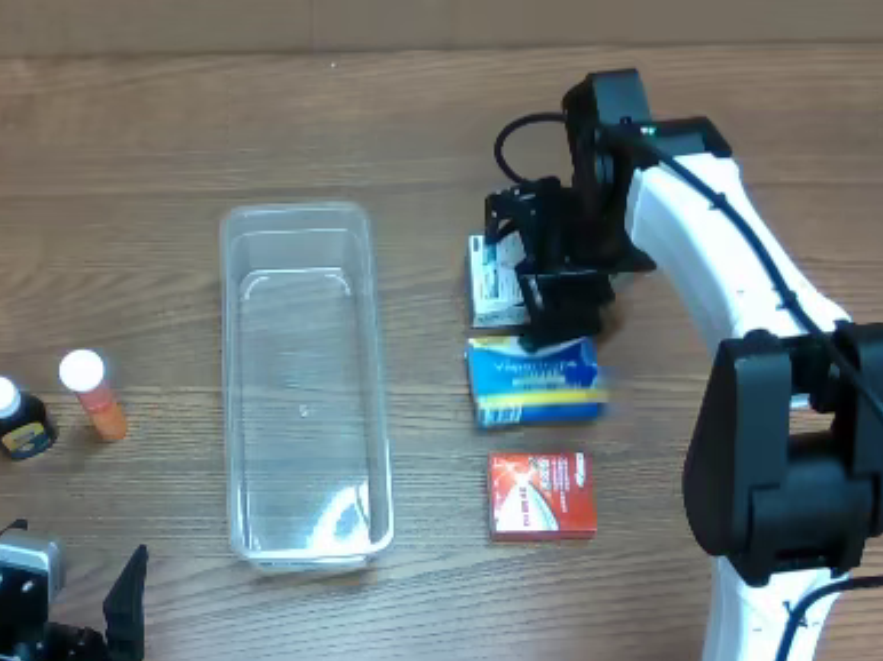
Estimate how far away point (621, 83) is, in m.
0.763
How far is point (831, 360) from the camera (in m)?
0.556
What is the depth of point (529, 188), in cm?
89.2
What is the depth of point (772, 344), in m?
0.534
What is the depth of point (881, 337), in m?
0.533
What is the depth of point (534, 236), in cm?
85.8
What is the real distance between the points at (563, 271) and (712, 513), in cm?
31.6
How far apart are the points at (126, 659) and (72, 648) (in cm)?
5.1
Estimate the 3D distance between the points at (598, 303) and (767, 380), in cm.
34.4
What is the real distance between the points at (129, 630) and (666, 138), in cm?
48.7
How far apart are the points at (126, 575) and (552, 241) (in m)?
0.417
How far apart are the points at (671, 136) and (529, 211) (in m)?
0.182
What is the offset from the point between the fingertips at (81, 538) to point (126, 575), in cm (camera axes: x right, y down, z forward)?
4.2, 2.0, -4.8
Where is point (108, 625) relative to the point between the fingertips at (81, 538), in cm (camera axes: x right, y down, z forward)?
3.3, 5.1, -6.6
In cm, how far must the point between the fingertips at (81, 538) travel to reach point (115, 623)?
9.4
